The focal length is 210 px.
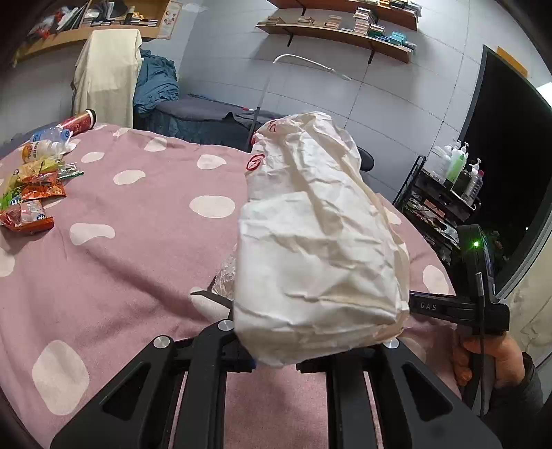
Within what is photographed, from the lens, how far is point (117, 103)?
2.813 feet

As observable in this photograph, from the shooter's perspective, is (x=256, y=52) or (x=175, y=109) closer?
(x=175, y=109)

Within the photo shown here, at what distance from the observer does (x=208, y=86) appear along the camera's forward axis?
1.79m

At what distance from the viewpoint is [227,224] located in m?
0.28

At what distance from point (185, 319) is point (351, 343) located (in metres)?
0.14

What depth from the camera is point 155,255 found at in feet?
0.65

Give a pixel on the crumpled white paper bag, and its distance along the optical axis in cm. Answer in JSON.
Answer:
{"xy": [320, 249], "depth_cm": 6.0}

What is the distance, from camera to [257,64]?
1426 mm

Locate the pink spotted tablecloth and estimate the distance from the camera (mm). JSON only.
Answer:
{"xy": [131, 249], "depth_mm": 196}

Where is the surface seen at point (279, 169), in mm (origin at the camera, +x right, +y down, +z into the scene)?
(1, -26, 86)

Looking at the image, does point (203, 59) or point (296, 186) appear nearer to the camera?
point (296, 186)

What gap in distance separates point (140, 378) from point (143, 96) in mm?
1908

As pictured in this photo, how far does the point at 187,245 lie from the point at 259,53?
6.393 feet

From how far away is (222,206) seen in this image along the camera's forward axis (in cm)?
31.1

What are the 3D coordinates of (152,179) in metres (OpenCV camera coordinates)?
(-0.233, -0.098, 0.339)

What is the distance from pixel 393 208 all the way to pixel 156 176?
1.698 feet

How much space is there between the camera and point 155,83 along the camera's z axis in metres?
1.26

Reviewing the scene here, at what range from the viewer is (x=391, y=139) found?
113.2 centimetres

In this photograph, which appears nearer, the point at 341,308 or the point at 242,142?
the point at 341,308
